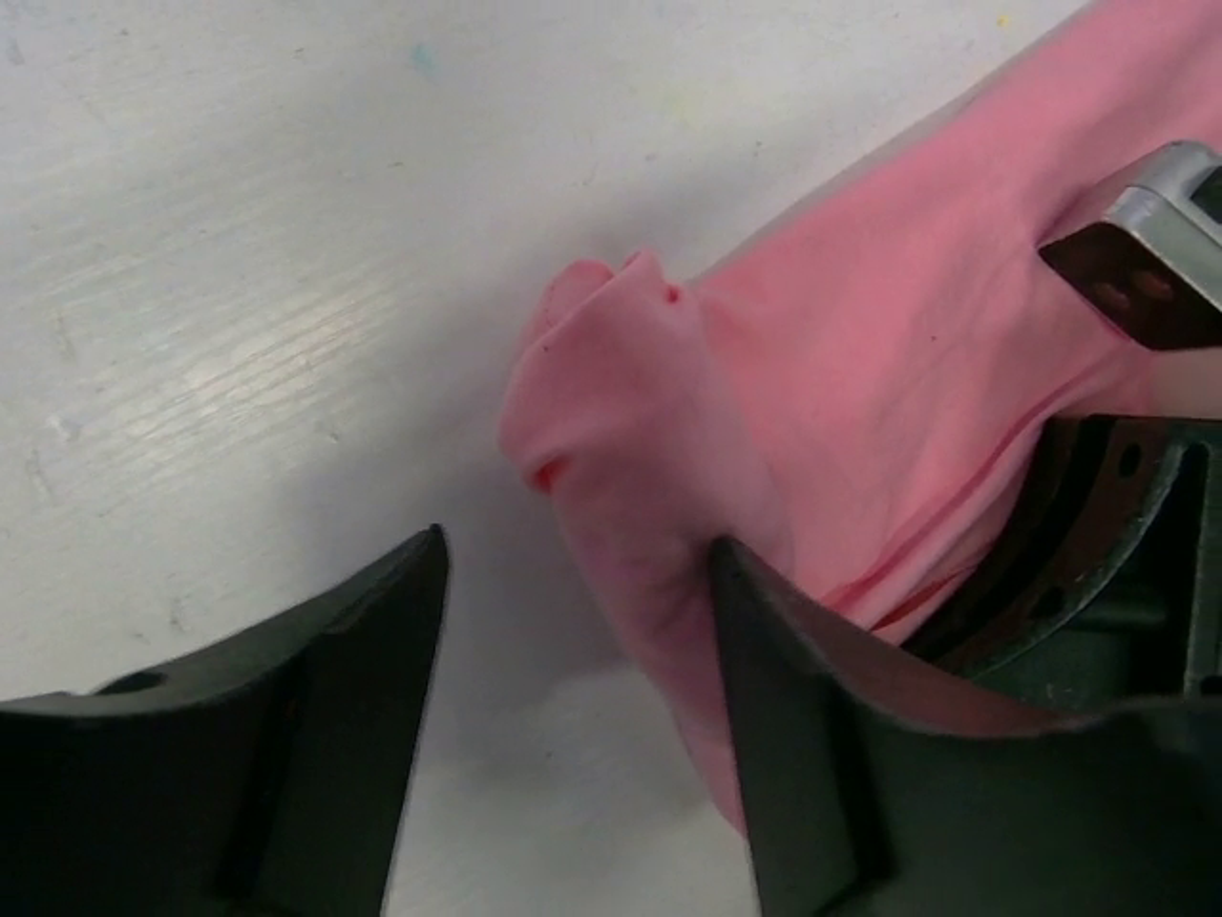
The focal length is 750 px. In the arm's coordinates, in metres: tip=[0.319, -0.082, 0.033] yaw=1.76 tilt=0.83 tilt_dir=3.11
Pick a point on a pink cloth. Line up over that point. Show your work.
Pink cloth: pixel (833, 402)
Spot straight below the gripper: (577, 551)
Error right in the image ≈ 0.069 m
Error up in the image ≈ 0.031 m
Image right, in the arm's axes = (cos(yaw), sin(yaw)) = (cos(1.76), sin(1.76)) = (-0.188, 0.982)
Image up, in the arm's axes = (-sin(yaw), cos(yaw)) = (-0.982, -0.188)
Move = error right * image right + error up * image up = 0.069 * (-0.188, 0.982) + 0.031 * (-0.982, -0.188) = (-0.043, 0.062) m
New position = tip + move = (0.319, -0.082) + (-0.043, 0.062) = (0.276, -0.020) m
Length of the move = sqrt((-0.043)^2 + 0.062^2) = 0.075 m
Already lined up (within 0.02 m)? 0.075 >= 0.02, so no
